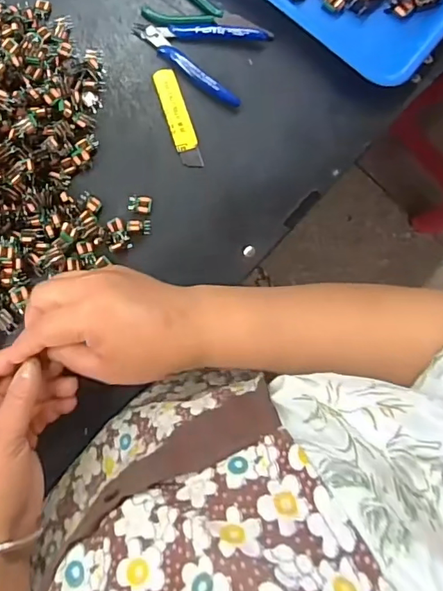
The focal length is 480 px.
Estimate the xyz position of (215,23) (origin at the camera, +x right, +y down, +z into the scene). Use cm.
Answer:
(-0.2, -25.9, 41.9)

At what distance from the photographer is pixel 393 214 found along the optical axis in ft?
3.89

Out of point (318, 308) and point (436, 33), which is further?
point (436, 33)

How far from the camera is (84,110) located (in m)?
0.40

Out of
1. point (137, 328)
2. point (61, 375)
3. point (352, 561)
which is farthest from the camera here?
point (61, 375)

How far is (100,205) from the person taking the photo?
0.41m

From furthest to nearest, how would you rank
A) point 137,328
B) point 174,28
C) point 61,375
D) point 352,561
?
point 174,28 → point 61,375 → point 137,328 → point 352,561

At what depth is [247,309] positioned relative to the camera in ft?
1.17

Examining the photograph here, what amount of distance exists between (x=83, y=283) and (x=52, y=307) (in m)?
0.03

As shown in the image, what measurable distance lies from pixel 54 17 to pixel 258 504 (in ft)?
1.33

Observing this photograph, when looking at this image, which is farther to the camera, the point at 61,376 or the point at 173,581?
the point at 61,376

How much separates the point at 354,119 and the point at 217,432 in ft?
1.00

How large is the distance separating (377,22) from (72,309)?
1.301 feet

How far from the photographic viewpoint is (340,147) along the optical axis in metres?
0.46

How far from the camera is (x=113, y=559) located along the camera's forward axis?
0.923ft

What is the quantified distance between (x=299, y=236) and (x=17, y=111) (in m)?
0.86

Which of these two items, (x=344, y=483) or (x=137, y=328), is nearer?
(x=344, y=483)

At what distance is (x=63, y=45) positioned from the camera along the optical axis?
38.1cm

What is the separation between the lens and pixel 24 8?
0.37 m

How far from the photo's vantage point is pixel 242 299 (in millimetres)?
359

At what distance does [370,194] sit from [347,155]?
75.0 cm

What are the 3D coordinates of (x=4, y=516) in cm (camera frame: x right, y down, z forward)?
(-13.8, 12.9, 32.5)

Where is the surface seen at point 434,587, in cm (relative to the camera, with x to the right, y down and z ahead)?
(6.5, 8.9, 21.8)
